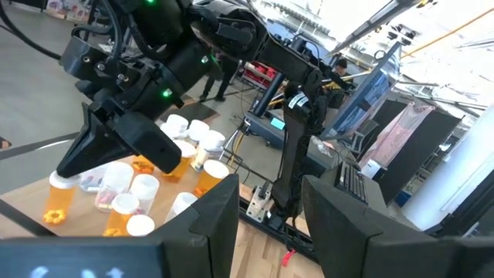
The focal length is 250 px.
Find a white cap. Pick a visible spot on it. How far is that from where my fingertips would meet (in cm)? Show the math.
Where the fingertips would meet: pixel (272, 185), depth ≈ 11.0 cm
White cap: pixel (140, 224), depth ≈ 25.7 cm
Forward = object depth - fingertip depth = 25.7 - 11.0 = 14.7 cm
Right of the fingertips ≈ -12.3 cm
Down from the fingertips ≈ 6.7 cm
Straight-line distance = √(forward² + right² + down²) = √(14.7² + (-12.3)² + 6.7²) = 20.3 cm
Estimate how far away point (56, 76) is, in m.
2.747
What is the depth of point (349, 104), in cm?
100.8
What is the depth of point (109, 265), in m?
0.036
